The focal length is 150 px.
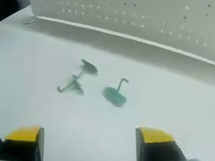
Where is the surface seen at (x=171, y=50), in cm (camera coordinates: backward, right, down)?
(-37.4, 17.6, -7.6)

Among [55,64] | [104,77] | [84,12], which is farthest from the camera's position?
[84,12]

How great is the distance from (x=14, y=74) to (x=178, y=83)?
1.215ft

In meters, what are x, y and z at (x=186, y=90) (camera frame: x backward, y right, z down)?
(-0.285, 0.169, 0.027)

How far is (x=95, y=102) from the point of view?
0.264 m

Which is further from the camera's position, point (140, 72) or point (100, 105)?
point (140, 72)

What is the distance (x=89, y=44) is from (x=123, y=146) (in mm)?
272

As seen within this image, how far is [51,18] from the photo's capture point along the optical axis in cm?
47.1

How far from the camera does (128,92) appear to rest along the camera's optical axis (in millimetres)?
282

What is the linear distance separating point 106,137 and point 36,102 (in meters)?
0.142

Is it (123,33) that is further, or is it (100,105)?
(123,33)

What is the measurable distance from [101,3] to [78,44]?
0.130m

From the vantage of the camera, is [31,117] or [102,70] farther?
[102,70]

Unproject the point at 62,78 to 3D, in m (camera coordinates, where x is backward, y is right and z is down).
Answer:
(-0.299, -0.093, -0.003)

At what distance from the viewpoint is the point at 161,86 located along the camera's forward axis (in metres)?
0.293

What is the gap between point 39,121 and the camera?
0.230m

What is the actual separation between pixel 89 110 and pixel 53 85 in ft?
0.305

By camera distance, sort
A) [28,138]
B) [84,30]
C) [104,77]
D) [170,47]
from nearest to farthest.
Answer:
[28,138]
[104,77]
[170,47]
[84,30]

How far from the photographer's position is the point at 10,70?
304mm

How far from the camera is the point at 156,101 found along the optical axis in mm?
269

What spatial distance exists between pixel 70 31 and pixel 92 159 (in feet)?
1.195

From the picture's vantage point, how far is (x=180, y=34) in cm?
33.1

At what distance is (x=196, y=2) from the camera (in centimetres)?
25.7
